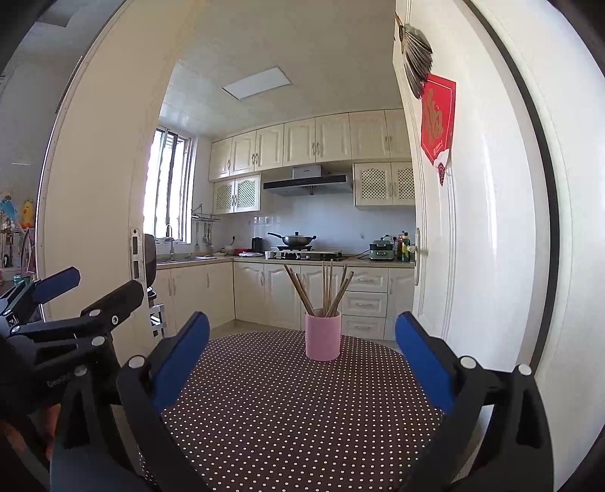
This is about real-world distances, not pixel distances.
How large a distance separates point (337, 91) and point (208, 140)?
180.8 cm

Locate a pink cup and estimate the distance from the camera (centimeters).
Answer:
(323, 337), 47.7 centimeters

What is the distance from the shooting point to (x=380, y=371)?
1.365ft

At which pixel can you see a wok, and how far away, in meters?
(297, 239), 2.415 meters

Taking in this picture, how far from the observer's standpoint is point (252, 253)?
2682 mm

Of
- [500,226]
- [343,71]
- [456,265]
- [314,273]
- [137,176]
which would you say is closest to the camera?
[500,226]

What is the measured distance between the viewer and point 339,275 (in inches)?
79.42

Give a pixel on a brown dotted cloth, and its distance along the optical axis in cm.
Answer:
(295,401), 33.2 cm

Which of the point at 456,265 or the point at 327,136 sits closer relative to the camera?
the point at 456,265

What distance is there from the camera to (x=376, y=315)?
1.897 metres

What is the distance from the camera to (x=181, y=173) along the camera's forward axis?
8.145ft

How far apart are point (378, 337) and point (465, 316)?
5.290ft

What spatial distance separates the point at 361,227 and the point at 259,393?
2235 mm

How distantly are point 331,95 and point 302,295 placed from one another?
2.027 meters

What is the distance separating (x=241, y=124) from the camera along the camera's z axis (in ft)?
7.792

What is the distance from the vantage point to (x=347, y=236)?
2483 millimetres

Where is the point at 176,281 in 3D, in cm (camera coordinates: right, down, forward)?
(-103.4, 28.5, 172.3)

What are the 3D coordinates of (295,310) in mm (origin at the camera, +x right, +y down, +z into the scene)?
(-62, 615, 2194)

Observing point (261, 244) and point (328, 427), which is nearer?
point (328, 427)

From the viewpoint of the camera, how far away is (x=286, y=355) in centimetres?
51.2
